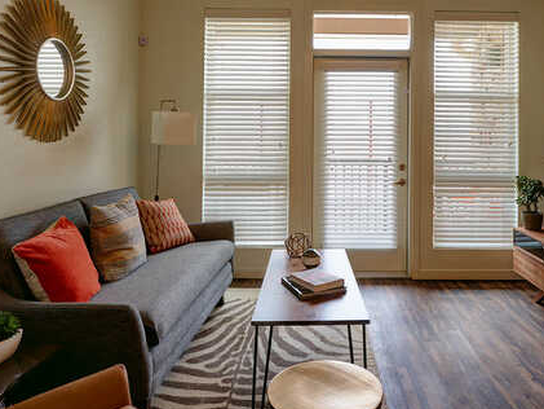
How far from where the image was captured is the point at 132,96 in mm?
3997

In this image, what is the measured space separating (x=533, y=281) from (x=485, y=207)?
3.00 ft

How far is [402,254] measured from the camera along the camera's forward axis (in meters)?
4.03

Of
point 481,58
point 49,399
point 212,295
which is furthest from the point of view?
point 481,58

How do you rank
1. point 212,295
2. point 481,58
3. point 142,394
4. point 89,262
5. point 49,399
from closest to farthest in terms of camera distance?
1. point 49,399
2. point 142,394
3. point 89,262
4. point 212,295
5. point 481,58

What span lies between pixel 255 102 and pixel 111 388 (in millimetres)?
3123

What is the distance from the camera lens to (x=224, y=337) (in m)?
2.84

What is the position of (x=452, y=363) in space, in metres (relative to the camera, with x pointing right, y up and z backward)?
(1.05, -0.92, -2.39)

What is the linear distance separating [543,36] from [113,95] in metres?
3.93

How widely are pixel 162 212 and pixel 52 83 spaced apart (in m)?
1.09

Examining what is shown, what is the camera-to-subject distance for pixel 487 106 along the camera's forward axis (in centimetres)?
379

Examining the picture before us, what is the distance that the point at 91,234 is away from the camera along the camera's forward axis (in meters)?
2.62

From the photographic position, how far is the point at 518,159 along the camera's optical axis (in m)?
3.78

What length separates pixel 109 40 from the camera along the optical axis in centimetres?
354

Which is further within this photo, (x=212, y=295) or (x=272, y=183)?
(x=272, y=183)

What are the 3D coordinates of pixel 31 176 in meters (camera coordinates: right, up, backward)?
(-1.40, 0.17, -2.69)

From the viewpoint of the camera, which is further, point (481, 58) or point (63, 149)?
point (481, 58)

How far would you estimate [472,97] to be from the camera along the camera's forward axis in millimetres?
3789

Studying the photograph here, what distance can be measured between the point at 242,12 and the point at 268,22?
258mm

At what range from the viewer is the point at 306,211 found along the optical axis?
4.04m

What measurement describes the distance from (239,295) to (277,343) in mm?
986

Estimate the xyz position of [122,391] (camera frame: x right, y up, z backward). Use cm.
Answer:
(-43, -55, -133)

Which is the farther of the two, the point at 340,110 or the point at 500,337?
the point at 340,110
